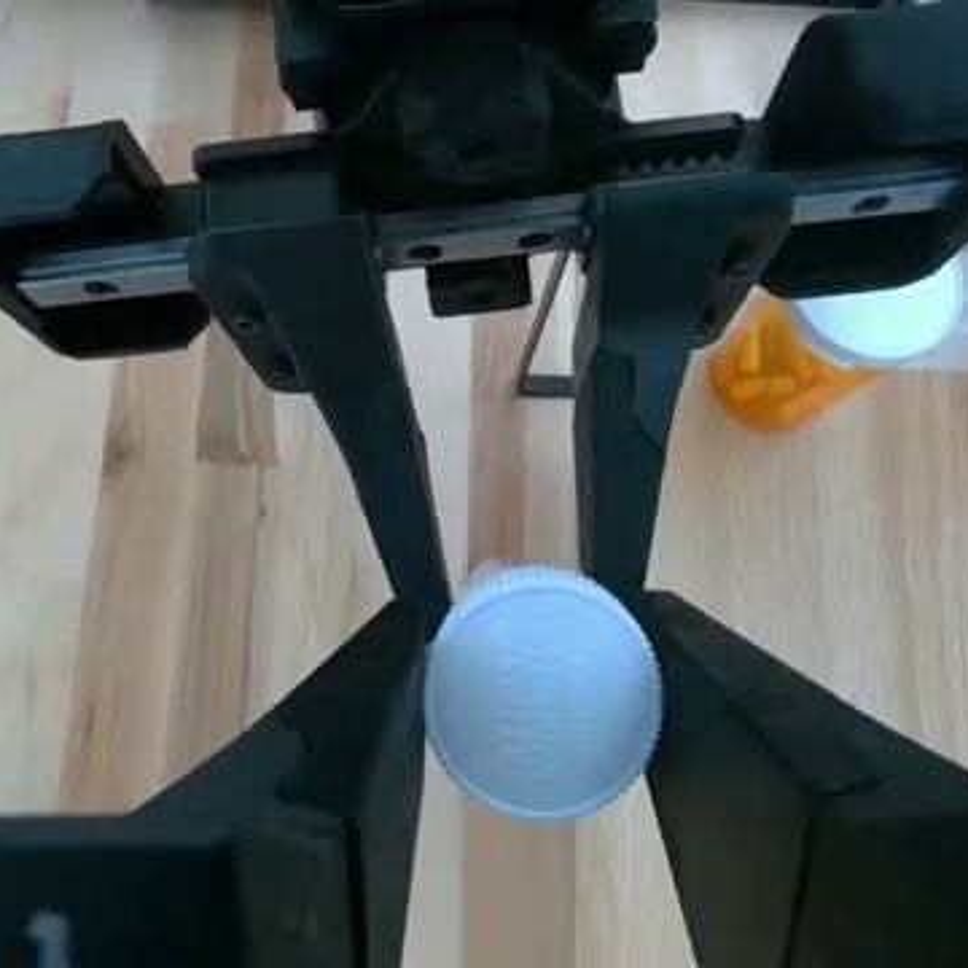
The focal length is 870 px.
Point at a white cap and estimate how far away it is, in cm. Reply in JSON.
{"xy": [541, 670], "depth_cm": 9.2}
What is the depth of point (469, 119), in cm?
13.8
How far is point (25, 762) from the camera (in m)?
0.376
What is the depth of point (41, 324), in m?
0.169
